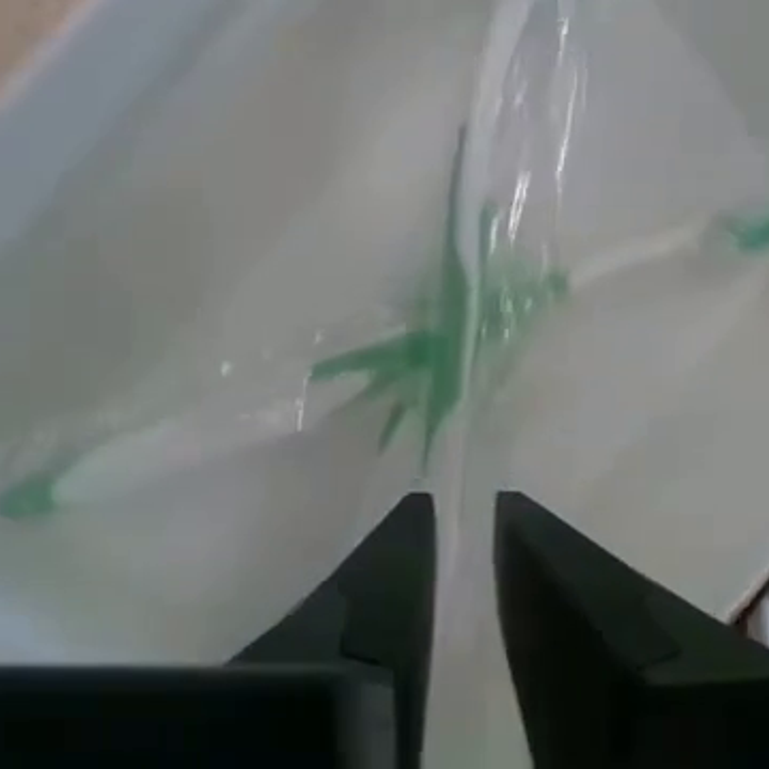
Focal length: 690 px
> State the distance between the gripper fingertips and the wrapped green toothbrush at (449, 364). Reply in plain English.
The wrapped green toothbrush at (449, 364) lies roughly 5.7 cm from the fingertips.
